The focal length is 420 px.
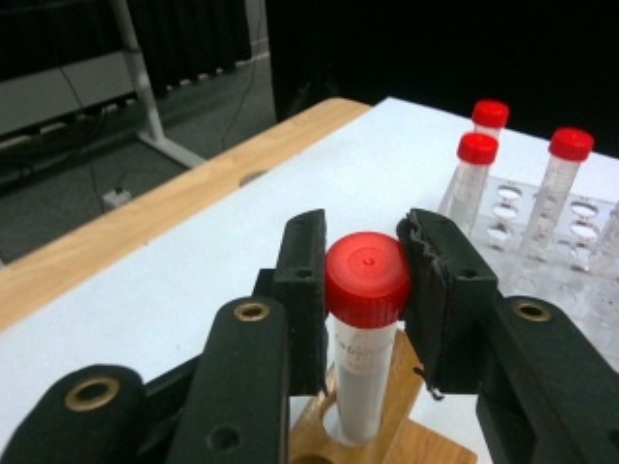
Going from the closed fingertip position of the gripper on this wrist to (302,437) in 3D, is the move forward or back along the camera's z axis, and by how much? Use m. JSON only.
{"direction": "forward", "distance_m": 0.035}

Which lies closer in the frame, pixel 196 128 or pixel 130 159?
pixel 130 159

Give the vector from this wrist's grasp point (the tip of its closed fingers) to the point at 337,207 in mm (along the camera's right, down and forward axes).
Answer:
(13, -30, 285)

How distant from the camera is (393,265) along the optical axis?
0.09m

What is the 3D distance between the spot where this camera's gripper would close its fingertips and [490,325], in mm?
48

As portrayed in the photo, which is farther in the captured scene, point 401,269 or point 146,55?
point 146,55

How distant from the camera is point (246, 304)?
2.81 inches

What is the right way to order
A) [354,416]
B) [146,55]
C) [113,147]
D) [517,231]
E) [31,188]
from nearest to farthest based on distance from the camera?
[354,416] → [517,231] → [31,188] → [113,147] → [146,55]

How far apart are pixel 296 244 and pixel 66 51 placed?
210.1 cm

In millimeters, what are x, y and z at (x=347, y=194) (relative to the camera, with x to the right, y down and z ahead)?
(38, -37, 416)

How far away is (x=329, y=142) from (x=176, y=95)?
79.01 inches

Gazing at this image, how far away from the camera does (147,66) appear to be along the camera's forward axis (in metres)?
2.11

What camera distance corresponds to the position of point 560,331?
0.06 meters

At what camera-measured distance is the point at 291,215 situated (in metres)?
0.39

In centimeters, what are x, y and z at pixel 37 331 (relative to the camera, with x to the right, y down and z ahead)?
(-18.8, 6.9, 29.7)

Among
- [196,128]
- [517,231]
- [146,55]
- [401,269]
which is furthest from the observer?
[146,55]

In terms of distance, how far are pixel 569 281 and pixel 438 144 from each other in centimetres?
28.2

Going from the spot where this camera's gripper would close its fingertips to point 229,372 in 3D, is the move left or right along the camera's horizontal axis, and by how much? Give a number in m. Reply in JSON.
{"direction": "left", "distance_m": 0.025}

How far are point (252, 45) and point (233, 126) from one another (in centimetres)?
94.8

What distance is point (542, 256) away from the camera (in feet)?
0.79

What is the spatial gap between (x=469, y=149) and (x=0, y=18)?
1961 mm

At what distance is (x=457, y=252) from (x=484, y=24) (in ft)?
3.48

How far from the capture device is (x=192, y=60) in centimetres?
227.5

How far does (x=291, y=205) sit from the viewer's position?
404 millimetres

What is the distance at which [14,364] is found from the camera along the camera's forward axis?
0.28 metres

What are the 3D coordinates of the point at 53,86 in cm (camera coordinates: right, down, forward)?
(-87.1, -49.8, 145.9)

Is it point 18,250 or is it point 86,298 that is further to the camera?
point 18,250
